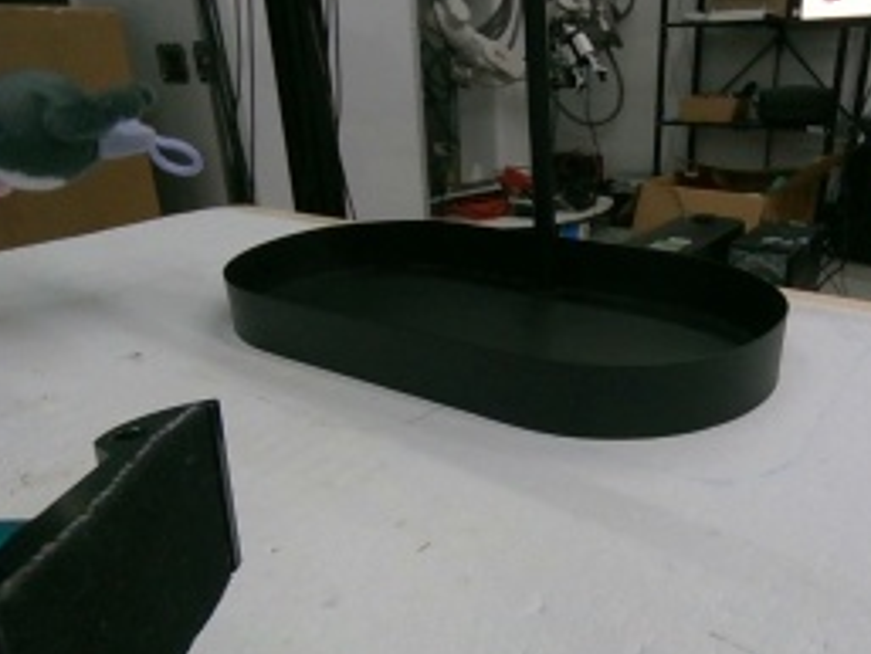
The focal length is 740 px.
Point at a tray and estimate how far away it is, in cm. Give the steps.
Pixel: (577, 340)
Opposite edges: (229, 288), (776, 366)
Apparent span = sqrt((776 - 229)^2 + (366 - 288)^2) = 553 px
Physical span ≈ 25.1 cm
Distance from the camera = focal length * physical span / apparent span = 740 * 25.1 / 553 = 33.6 cm
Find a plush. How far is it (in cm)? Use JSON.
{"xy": [35, 127], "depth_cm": 34.2}
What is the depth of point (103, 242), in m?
0.58
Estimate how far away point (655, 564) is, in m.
0.20
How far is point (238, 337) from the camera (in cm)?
37.6
